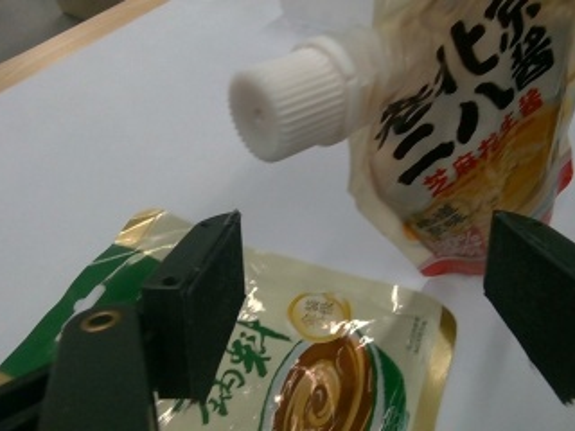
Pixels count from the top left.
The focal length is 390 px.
Query: How much further away from here is the surface at (178, 139) than the surface at (8, 322)?
Result: About 2.9 in
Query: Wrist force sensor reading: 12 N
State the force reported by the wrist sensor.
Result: 12 N
Query: I wonder if the surface at (547, 352) is further away from the camera than the green sachet at pixel (320, 378). Reply YES or NO.
Result: NO
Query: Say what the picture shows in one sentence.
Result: A gripper's black fingers are held over a white table with a flat sauce packet and a capped, spouted sauce pouch on it.
Query: Could you estimate how far the surface at (403, 338) is from the camera?
Result: About 6.7 in
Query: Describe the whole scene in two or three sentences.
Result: Two food packages with Chinese writing are on a white tabletop: a flat green and cream packet with a picture of swirled brown sauce, and a spouted pouch with a white screw cap. Black gripper fingers come into view at the left and right. A light wooden-coloured edge of the table shows at the top left.
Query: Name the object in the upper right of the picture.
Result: A spouted sauce pouch
Query: which one closer to camera, the surface at (169, 212) or the surface at (223, 403)?
Result: The surface at (223, 403)
